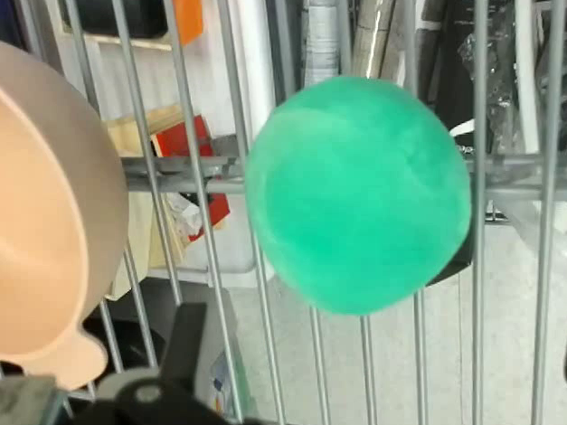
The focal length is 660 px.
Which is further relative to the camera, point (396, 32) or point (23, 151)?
point (396, 32)

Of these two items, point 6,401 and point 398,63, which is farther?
point 398,63

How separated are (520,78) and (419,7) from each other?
14.2 cm

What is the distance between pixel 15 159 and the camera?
25.4 cm

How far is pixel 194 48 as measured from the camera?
0.681 meters

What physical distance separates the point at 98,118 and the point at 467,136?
0.502m

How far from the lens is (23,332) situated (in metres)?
0.239

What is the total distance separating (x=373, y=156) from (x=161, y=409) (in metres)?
0.113

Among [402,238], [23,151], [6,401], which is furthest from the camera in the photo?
[23,151]

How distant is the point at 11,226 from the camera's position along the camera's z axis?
265mm

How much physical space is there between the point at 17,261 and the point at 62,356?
0.168 feet

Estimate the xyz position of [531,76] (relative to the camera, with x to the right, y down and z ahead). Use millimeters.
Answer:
(225, -123, 617)

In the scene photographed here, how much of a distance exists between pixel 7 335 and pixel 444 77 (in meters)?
0.529

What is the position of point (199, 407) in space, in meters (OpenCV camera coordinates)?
(-0.014, 0.032, 0.107)

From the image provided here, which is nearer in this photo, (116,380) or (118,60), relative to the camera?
(116,380)

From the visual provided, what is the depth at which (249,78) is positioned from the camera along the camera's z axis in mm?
672

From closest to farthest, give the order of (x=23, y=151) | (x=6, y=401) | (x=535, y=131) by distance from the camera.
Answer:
(x=6, y=401) → (x=23, y=151) → (x=535, y=131)

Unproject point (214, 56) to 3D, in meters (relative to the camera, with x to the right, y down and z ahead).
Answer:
(-0.069, -0.156, 0.678)

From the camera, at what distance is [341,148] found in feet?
0.653

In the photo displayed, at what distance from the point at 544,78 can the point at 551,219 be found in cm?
45.9

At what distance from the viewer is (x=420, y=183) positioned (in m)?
0.196

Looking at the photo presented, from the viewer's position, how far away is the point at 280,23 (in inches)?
28.21

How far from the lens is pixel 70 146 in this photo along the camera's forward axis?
203 mm
